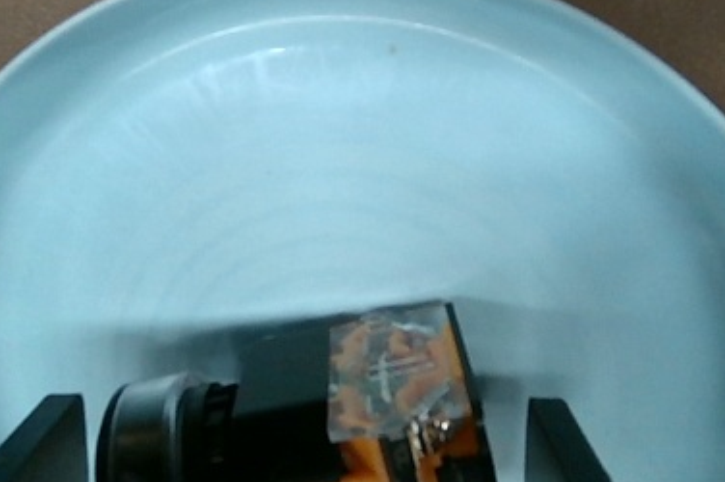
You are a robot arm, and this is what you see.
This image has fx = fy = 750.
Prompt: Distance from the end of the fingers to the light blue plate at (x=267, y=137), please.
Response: 6.9 cm away.

